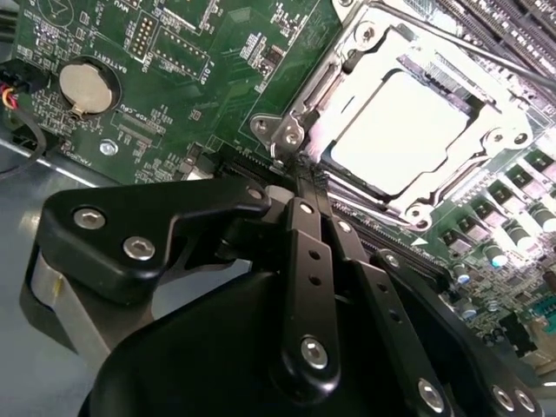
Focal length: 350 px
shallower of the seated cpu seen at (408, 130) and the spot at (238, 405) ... The spot at (238, 405).
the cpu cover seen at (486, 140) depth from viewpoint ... 5.5 inches.
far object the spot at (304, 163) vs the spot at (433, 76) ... The spot at (304, 163).
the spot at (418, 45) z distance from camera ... 4.8 inches.
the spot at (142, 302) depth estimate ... 2.9 inches.
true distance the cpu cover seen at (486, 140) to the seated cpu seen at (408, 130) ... 1.3 inches.
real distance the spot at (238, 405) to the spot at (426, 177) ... 5.0 inches.
